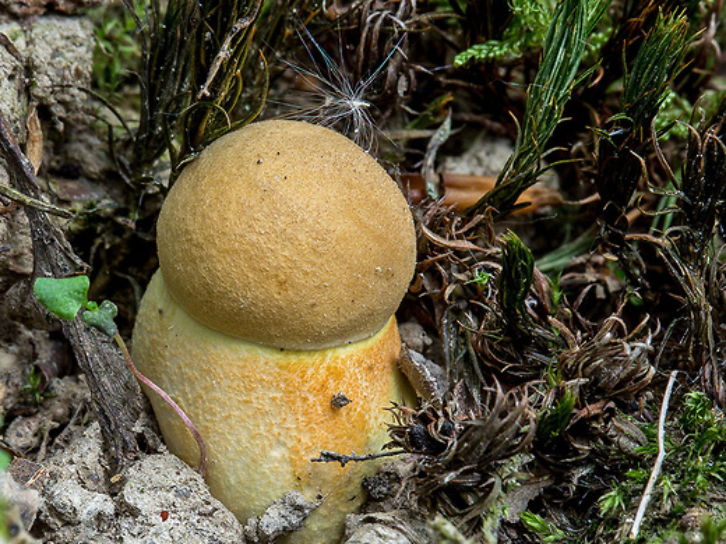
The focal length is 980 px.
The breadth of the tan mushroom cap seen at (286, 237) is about 3.0 cm.
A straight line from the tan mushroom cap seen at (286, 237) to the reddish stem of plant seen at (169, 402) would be 2.6 cm long.
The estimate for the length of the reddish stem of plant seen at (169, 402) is 2.0 cm.
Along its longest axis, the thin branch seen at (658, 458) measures 1.9 cm.
